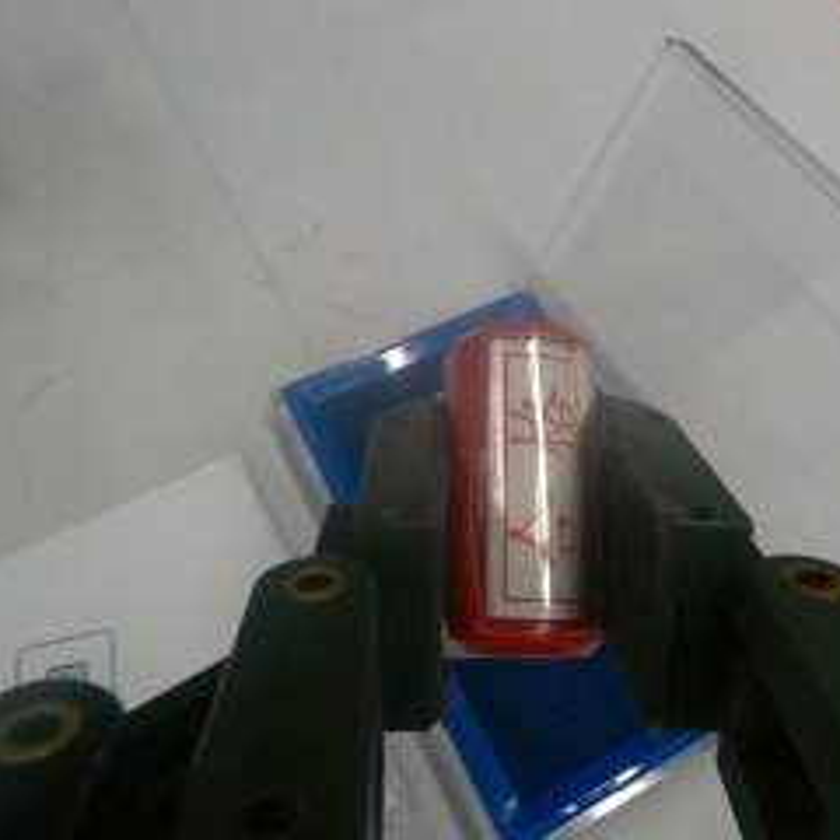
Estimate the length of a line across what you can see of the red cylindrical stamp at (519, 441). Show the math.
True size ≈ 4.1 cm
Edge pixels: (518, 323), (523, 652)
Size in pixels = √((523 − 518)² + (652 − 323)²) = 329 px
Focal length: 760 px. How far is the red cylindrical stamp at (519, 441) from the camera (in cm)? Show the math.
Distance = focal length × true size ÷ size in pixels = 760 × 4.1 ÷ 329 = 9.5 cm
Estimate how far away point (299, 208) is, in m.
0.277
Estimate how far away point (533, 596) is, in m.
0.087
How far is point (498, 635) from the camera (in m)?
0.087
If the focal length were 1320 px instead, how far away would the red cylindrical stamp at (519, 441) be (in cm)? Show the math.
Distance = focal length × true size ÷ size in pixels = 1320 × 4.1 ÷ 329 = 16.4 cm
